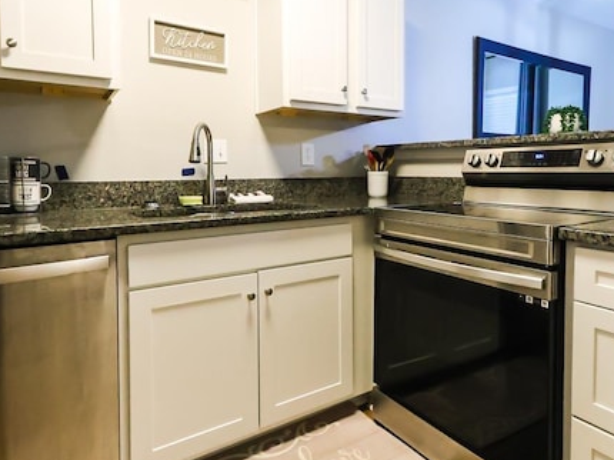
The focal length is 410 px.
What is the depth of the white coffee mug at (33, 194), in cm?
147.4
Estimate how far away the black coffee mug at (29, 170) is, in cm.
146.8
